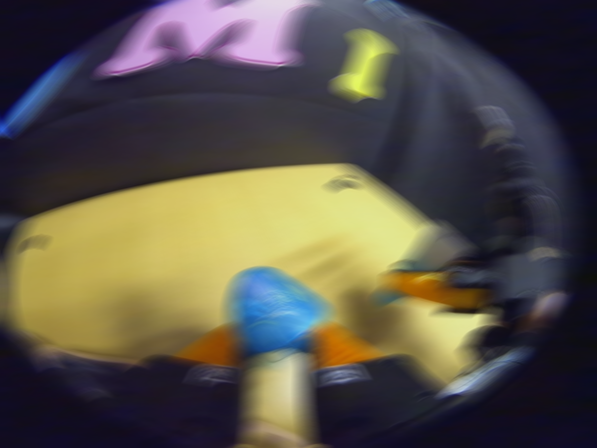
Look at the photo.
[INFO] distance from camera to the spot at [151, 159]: 0.326 m
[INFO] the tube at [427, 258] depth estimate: 0.180 m
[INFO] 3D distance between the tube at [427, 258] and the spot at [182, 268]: 0.319 m
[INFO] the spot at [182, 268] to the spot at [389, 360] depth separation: 0.186 m
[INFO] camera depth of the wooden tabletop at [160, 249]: 0.268 m
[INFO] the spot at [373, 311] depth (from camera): 0.264 m
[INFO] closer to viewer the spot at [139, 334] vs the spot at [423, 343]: The spot at [139, 334]
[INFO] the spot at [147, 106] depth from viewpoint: 0.224 m
